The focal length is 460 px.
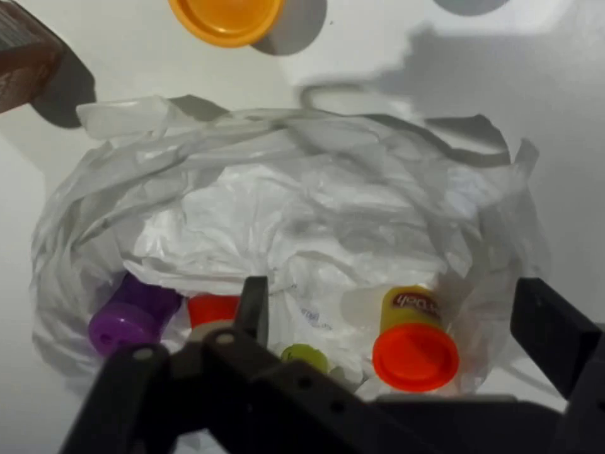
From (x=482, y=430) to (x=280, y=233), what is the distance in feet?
0.72

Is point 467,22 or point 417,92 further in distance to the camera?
point 417,92

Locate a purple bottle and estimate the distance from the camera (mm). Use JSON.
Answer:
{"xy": [130, 314], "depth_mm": 293}

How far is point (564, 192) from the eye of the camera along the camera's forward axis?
0.884 ft

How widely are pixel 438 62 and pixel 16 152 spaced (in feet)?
0.89

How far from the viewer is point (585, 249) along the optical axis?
0.937 ft

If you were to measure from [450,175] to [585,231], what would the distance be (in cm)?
12.2

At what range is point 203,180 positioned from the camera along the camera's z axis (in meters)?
0.28

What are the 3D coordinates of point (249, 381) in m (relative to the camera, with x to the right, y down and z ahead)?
(-0.011, 0.031, 0.093)

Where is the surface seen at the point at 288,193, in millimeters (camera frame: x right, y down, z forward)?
(-8, -20, 284)

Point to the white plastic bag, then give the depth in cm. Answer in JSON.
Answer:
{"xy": [309, 195], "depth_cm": 28.3}

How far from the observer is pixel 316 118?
0.22 metres

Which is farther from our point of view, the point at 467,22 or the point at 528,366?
the point at 528,366

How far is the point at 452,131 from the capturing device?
0.855 ft

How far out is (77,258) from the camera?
267 mm

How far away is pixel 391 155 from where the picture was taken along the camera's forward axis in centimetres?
25.6

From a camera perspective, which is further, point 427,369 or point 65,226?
point 427,369

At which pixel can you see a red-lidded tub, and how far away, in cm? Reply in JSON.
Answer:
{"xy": [416, 357], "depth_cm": 27.5}

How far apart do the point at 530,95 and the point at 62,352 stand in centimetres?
31.6

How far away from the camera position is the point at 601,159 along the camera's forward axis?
25.7 centimetres
